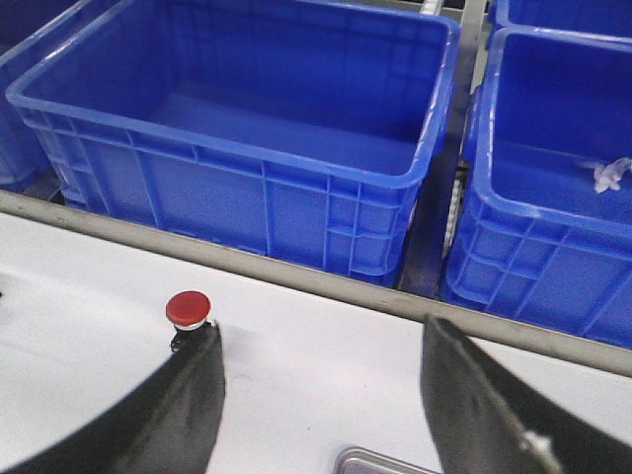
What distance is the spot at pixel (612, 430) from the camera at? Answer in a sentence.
I'd say 0.443 m.

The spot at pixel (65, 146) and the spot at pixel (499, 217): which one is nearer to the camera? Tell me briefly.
Should be the spot at pixel (499, 217).

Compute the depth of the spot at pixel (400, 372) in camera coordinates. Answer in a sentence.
It's 0.476 m away.

